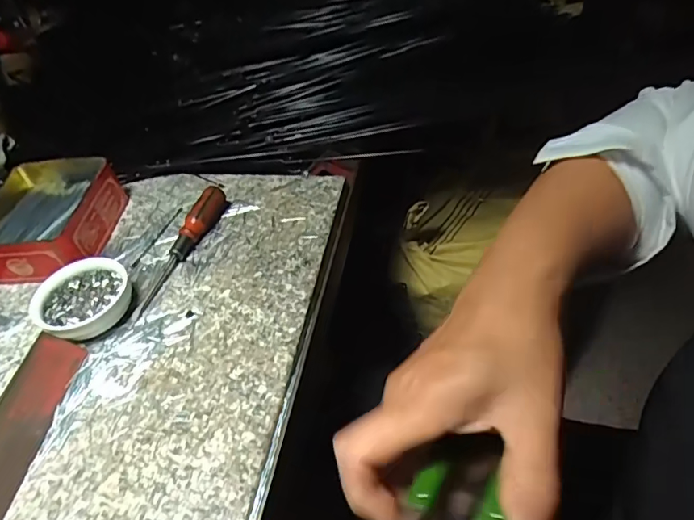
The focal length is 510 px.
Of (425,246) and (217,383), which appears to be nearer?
(217,383)

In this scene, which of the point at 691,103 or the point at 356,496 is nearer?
the point at 356,496

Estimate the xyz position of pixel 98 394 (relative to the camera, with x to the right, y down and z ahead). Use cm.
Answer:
(-17.7, 9.6, 36.3)

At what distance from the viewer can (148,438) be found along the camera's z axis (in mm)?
333

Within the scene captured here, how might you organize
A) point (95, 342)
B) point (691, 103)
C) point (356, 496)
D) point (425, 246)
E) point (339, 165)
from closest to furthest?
point (356, 496) → point (691, 103) → point (95, 342) → point (339, 165) → point (425, 246)

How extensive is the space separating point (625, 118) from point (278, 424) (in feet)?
0.967

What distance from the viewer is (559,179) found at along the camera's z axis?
12.03 inches

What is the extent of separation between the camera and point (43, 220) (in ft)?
1.602

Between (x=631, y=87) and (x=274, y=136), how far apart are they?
0.681 meters

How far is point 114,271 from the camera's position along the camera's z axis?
0.421 metres

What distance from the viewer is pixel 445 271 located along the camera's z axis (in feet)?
2.270

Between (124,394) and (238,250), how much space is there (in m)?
0.152

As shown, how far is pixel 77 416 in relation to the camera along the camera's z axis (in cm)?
35.2

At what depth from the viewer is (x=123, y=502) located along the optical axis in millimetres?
305

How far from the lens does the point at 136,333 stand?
1.299 feet

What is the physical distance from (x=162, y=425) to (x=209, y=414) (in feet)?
0.103

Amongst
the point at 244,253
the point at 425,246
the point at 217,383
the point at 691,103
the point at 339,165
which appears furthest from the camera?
the point at 425,246

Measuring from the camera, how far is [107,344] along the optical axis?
0.394m

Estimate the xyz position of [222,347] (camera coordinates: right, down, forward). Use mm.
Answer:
(-93, 65, 378)

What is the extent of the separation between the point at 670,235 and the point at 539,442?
177 millimetres

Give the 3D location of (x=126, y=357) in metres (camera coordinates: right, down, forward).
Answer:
(-0.165, 0.073, 0.382)

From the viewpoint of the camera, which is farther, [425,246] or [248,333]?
[425,246]

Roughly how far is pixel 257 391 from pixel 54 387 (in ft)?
0.483
